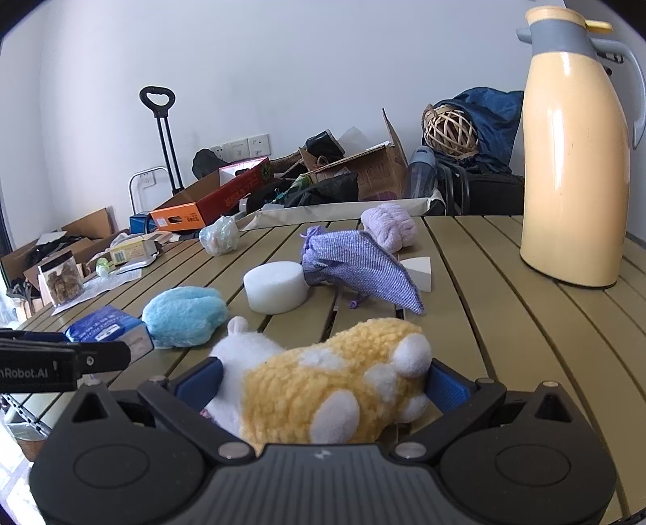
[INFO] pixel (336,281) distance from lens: 30 centimetres.
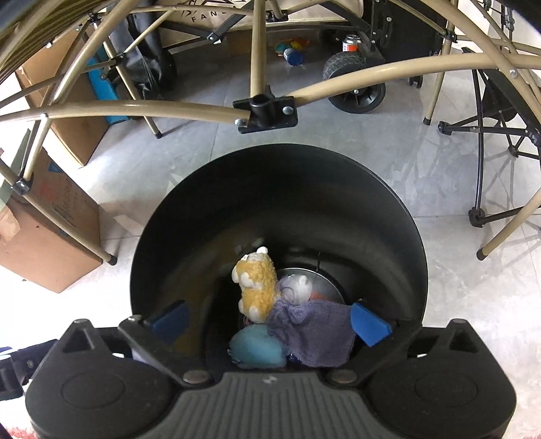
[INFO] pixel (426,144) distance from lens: 54 centimetres.
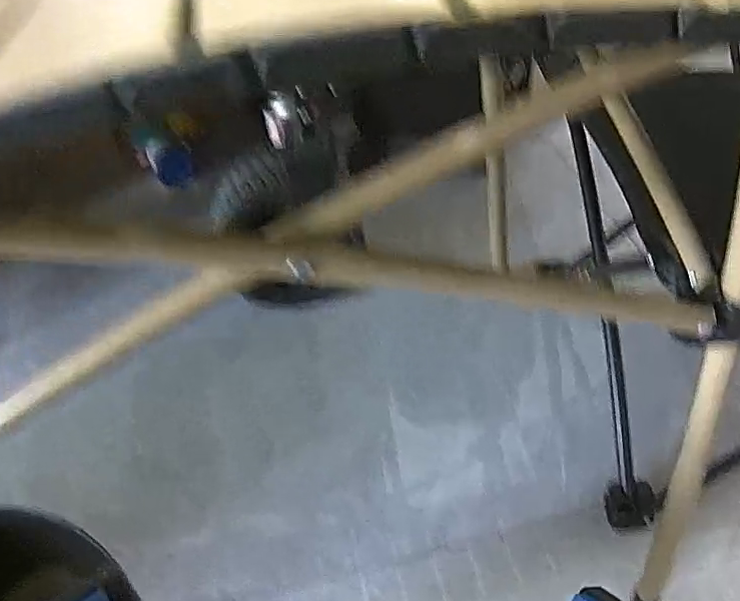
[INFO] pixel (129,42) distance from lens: 15 centimetres.
